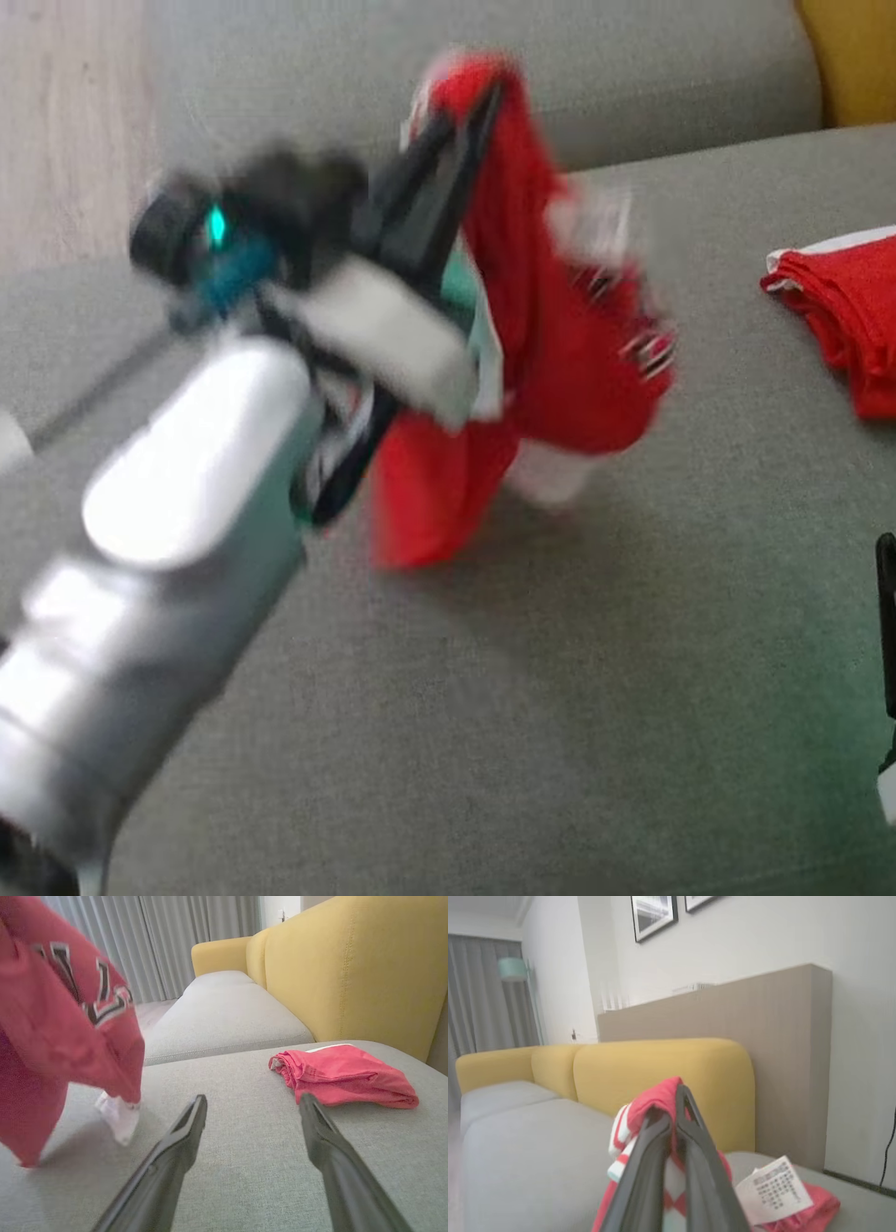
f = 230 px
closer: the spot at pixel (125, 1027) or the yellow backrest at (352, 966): the spot at pixel (125, 1027)
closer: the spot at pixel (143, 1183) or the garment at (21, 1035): the spot at pixel (143, 1183)
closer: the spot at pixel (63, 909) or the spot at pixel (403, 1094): the spot at pixel (403, 1094)
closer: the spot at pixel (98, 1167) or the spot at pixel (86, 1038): the spot at pixel (86, 1038)
